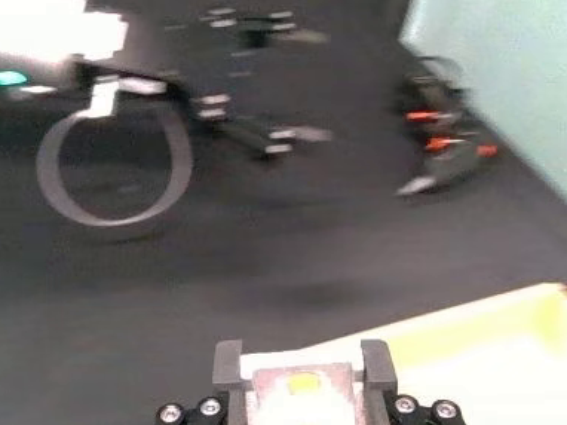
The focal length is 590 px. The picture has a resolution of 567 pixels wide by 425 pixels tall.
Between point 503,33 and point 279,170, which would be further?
point 503,33

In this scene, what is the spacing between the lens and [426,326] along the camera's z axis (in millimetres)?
328

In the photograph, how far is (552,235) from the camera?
469mm

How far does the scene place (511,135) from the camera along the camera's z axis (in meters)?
0.93

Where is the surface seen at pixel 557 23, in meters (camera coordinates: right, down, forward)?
(0.385, -0.266, 0.813)

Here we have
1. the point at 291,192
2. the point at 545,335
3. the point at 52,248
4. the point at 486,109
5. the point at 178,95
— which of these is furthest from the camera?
the point at 486,109

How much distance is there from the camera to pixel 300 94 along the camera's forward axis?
543 millimetres

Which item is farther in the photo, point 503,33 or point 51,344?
point 503,33

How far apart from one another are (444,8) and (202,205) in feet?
2.59

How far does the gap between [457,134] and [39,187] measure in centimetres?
32.7

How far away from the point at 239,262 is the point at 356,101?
9.53 inches

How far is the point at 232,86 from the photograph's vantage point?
0.33 metres

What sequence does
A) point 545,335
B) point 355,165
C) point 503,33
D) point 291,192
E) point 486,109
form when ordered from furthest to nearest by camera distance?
point 486,109
point 503,33
point 355,165
point 291,192
point 545,335

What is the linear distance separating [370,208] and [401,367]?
0.14 m

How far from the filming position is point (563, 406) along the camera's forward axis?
35.4 cm

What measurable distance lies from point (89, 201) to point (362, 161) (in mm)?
222

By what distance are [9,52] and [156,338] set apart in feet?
0.57

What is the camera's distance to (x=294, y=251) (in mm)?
398

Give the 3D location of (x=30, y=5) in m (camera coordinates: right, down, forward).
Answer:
(-0.134, -0.109, 0.294)

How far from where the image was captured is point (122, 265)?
35.9 cm

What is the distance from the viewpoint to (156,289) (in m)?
0.35

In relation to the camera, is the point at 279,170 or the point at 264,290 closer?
the point at 264,290

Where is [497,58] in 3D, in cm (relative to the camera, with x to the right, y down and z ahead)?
(34.2, -24.6, 92.6)
